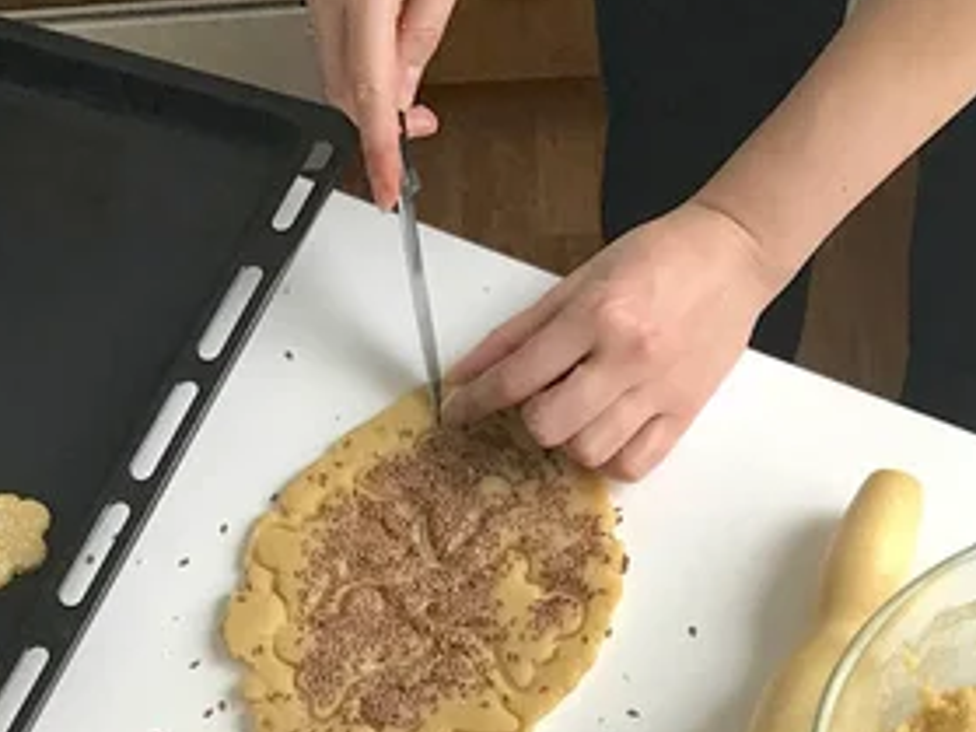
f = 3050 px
depth to the rolled out dough: 1.75m
